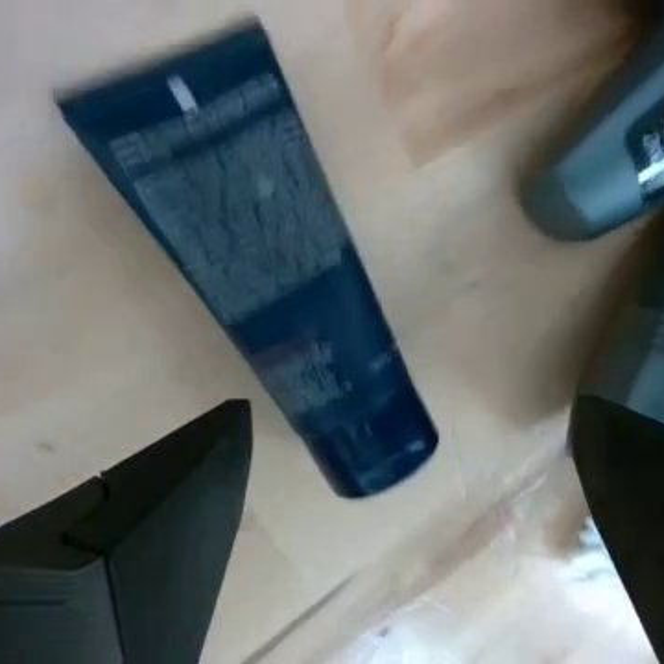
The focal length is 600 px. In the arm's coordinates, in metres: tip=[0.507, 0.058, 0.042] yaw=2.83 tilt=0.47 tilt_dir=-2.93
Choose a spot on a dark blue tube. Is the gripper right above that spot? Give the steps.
Dark blue tube: pixel (190, 130)
Where the gripper would land: (381, 406)
Gap right in the image ≈ -0.035 m
Gap up in the image ≈ 0.056 m
Image right, in the arm's axes = (cos(yaw), sin(yaw)) = (cos(2.83), sin(2.83)) = (-0.952, 0.307)
Image up, in the arm's axes = (-sin(yaw), cos(yaw)) = (-0.307, -0.952)
Move = gap right * image right + gap up * image up = -0.035 * (-0.952, 0.307) + 0.056 * (-0.307, -0.952) = (0.016, -0.064) m
Target = tip + move = (0.507, 0.058) + (0.016, -0.064) = (0.523, -0.006) m
Length of the move = sqrt(0.016^2 + (-0.064)^2) = 0.066 m
Lined up (within 0.02 m)? 0.066 >= 0.02, so no
